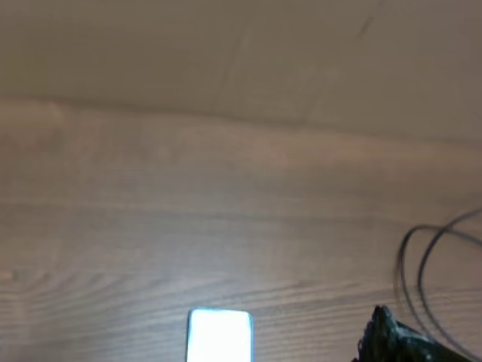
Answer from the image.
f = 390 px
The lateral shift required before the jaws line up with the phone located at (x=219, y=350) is 4 cm right.
